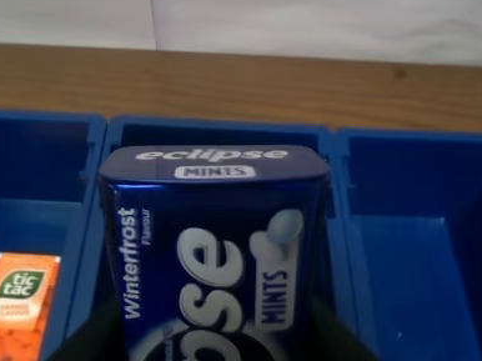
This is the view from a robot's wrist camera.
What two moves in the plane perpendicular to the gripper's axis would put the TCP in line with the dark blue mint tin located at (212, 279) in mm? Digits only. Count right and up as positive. [-2, +25]
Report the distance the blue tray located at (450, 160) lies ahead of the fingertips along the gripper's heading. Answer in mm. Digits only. 106
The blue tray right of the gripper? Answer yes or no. yes
